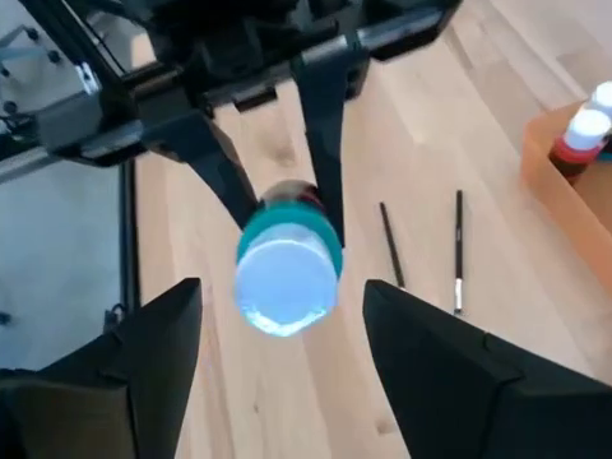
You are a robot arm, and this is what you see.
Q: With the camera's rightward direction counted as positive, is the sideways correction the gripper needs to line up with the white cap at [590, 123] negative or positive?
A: positive
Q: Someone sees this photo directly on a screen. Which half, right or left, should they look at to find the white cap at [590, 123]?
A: right
